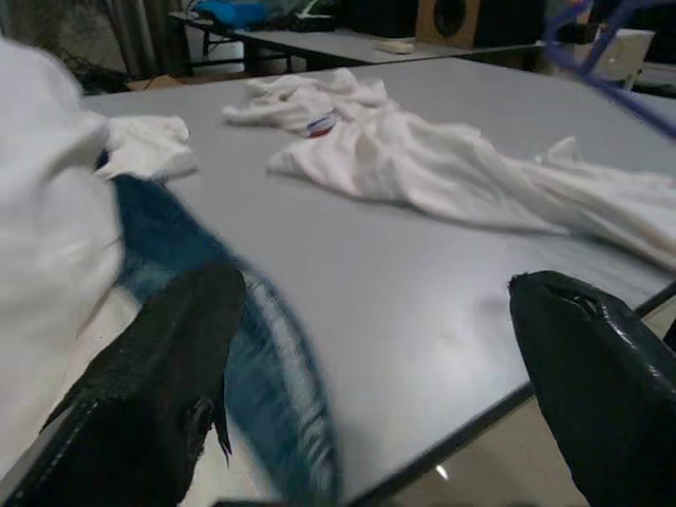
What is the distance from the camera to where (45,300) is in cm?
16.0

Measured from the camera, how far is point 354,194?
372 millimetres

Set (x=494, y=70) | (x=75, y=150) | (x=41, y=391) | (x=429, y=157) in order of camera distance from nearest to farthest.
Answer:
(x=41, y=391) < (x=75, y=150) < (x=429, y=157) < (x=494, y=70)

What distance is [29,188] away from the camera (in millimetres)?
186

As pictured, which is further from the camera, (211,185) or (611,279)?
(211,185)

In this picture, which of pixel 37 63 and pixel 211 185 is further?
pixel 211 185

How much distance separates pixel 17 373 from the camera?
14.0 centimetres

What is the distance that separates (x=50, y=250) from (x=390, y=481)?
0.535 ft

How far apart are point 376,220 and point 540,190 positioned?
12.7 cm

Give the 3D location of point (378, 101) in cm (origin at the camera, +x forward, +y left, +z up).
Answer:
(58.0, -5.0, 21.2)

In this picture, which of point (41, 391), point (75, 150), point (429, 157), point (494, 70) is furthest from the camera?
point (494, 70)

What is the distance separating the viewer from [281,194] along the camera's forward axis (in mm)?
372

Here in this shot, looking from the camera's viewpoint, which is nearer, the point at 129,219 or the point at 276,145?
the point at 129,219

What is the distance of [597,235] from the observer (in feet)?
1.011

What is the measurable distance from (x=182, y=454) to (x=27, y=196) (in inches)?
6.67

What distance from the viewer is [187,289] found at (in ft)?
0.259

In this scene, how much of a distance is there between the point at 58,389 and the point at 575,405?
0.157m

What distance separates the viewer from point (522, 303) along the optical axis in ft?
0.308

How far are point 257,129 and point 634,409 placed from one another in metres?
0.523

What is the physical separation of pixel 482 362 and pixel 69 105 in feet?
0.870

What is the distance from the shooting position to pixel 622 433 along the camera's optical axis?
63 mm

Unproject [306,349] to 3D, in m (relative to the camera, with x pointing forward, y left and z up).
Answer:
(0.208, 0.017, -0.043)

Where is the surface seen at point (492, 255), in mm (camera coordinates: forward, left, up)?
(297, -104, 3)
